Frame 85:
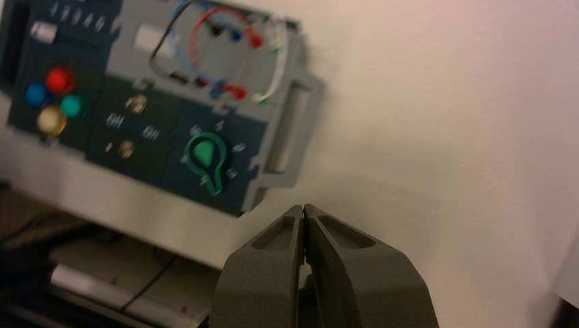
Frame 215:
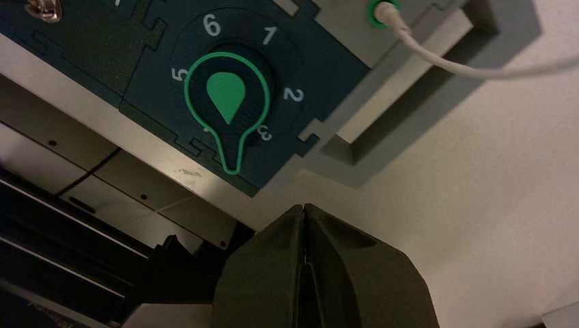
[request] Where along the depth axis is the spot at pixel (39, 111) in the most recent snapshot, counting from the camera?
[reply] 16.7 in
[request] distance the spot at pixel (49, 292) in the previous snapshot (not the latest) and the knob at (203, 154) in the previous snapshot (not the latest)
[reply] 14.4 in
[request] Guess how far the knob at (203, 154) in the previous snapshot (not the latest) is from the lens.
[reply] 11.8 in
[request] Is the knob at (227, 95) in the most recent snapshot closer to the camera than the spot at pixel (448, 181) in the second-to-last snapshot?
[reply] yes
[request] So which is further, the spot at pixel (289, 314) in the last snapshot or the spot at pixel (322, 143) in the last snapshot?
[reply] the spot at pixel (322, 143) in the last snapshot
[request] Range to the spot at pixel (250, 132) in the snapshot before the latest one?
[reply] 12.4 in
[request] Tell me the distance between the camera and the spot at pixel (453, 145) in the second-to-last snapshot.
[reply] 14.6 in
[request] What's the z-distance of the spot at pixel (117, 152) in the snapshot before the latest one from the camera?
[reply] 13.2 in
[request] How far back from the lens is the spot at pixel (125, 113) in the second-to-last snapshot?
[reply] 13.0 in
